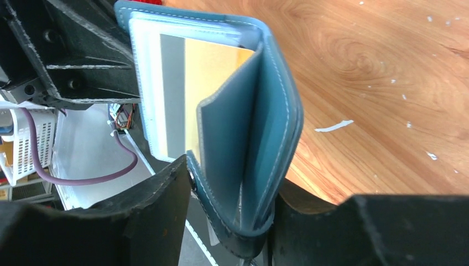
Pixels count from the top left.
In which lateral direction, left or right, does the grey credit card at x=172, y=94 sit relative to the gripper?

left

How far does the gold-tan credit card at x=212, y=72 sit to either side of the jaws? (in inches) Use signs: + is right.

-0.2

What distance along the pointing axis separates the jaws from the gold-tan credit card at x=212, y=72? (in inches)

1.0

